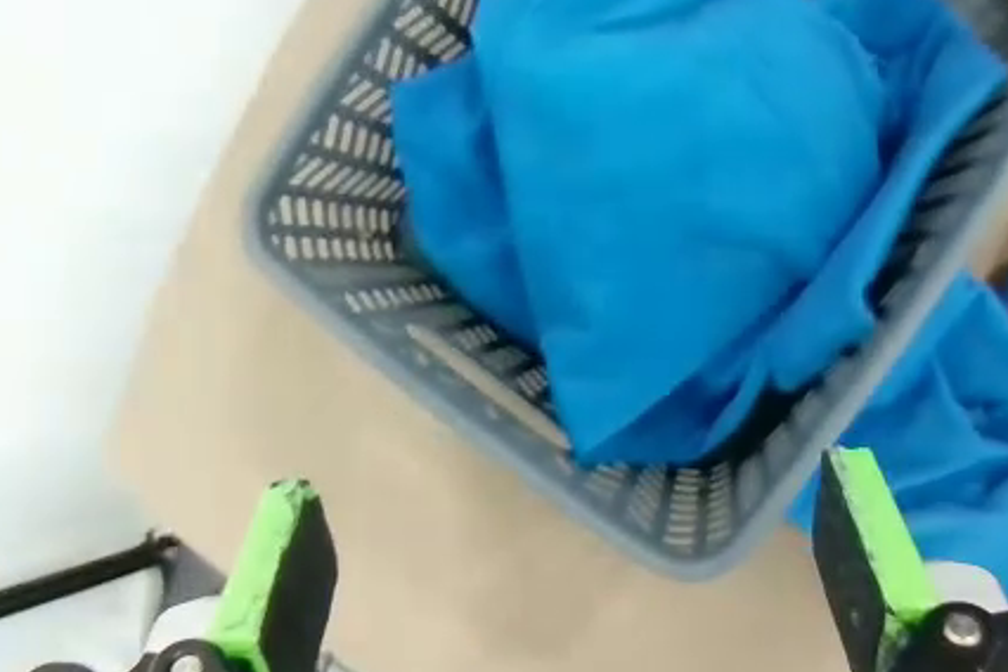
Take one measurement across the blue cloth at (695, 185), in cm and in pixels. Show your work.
Physical size ≈ 17.1 cm
Endpoints: (473, 31), (866, 303)
Apparent size = sqrt((866 - 473)^2 + (303 - 31)^2) = 478 px
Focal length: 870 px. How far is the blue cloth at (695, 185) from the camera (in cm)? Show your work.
Distance = focal length * physical size / apparent size = 870 * 17.1 / 478 = 31.1 cm
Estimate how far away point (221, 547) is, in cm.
45.5
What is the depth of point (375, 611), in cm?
44.0
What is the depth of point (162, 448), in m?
0.461
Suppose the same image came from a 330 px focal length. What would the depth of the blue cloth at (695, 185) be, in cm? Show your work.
Distance = focal length * physical size / apparent size = 330 * 17.1 / 478 = 11.8 cm
